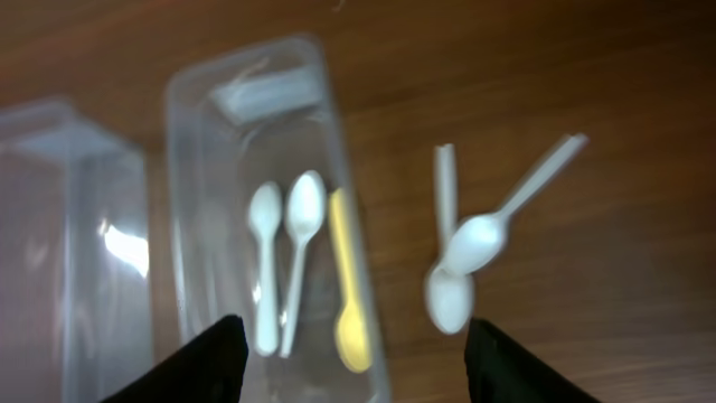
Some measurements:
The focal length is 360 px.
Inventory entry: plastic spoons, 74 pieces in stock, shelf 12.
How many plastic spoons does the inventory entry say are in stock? The entry says 74 pieces are in stock.
the depth at the yellow spoon near (x=348, y=279)? Give it in inches. No need to be exact. roughly 13 inches
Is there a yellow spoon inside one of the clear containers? Yes, there is.
Quick one: depth of pixel (x=53, y=377)? Give it in inches. No need to be exact. roughly 14 inches
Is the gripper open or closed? The gripper is open.
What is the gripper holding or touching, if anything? The gripper isn't holding anything.
Which one is closer up, pixel (x=686, y=26) or pixel (x=111, y=228)? pixel (x=686, y=26)
